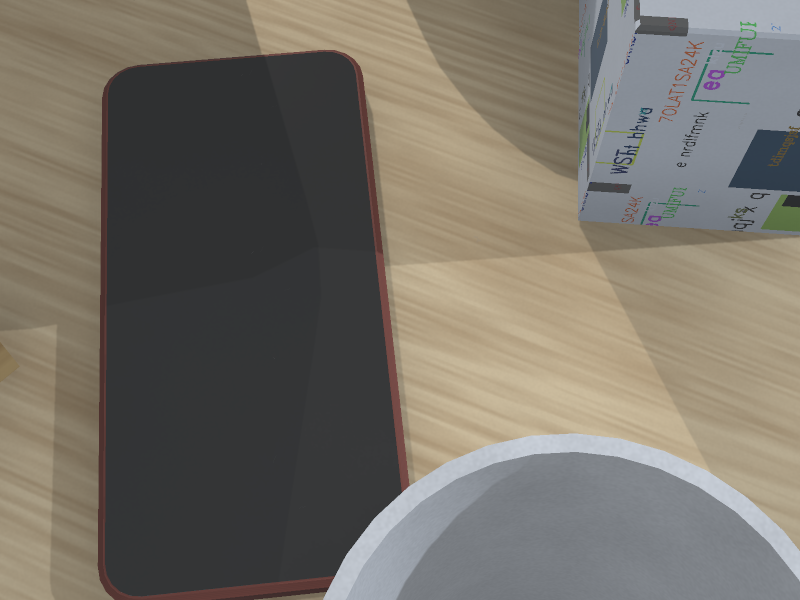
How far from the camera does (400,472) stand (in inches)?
10.14

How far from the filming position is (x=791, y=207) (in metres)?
0.281

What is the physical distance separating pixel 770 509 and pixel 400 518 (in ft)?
0.424

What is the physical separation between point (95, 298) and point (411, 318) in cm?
8.1

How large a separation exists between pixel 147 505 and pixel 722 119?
0.156m

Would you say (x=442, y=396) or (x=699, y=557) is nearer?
(x=699, y=557)

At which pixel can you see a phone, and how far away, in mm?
(241, 329), 272 mm

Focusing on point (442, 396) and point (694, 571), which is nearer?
point (694, 571)

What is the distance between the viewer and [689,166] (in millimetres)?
268

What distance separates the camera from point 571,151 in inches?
12.00

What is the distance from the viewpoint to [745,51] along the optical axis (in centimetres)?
22.8

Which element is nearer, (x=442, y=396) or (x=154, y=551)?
(x=154, y=551)

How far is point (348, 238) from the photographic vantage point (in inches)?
11.16

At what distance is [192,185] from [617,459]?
0.156 meters

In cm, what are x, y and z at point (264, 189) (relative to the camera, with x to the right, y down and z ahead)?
(-3.5, -2.9, 29.0)

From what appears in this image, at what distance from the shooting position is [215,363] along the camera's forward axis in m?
0.269

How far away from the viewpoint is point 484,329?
0.282 meters

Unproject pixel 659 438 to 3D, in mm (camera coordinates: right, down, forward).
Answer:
(63, 33, 270)
